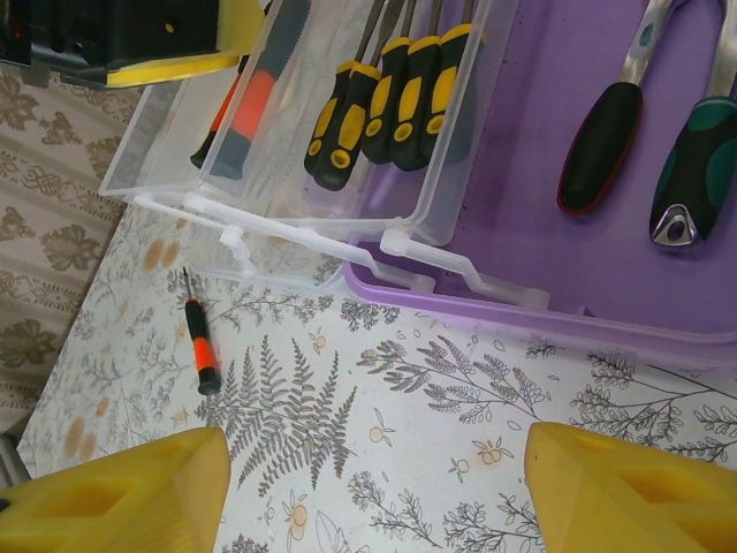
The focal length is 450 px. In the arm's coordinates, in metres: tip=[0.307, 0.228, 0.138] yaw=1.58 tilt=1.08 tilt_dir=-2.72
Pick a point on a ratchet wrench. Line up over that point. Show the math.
Ratchet wrench: pixel (694, 183)
Where the gripper would land: (561, 479)
Error right in the picture: about 0.078 m
Error up in the picture: about 0.097 m
Picture right, in the arm's axes = (cos(yaw), sin(yaw)) = (cos(1.58), sin(1.58)) = (-0.009, 1.000)
Picture up, in the arm's axes = (-sin(yaw), cos(yaw)) = (-1.000, -0.009)
Move = error right * picture right + error up * picture up = 0.078 * (-0.009, 1.000) + 0.097 * (-1.000, -0.009) = (-0.098, 0.077) m
Goal = tip + move = (0.307, 0.228) + (-0.098, 0.077) = (0.209, 0.305) m
Length of the move = sqrt((-0.098)^2 + 0.077^2) = 0.125 m
Lined up before moving (within 0.02 m)? 0.125 >= 0.02, so no
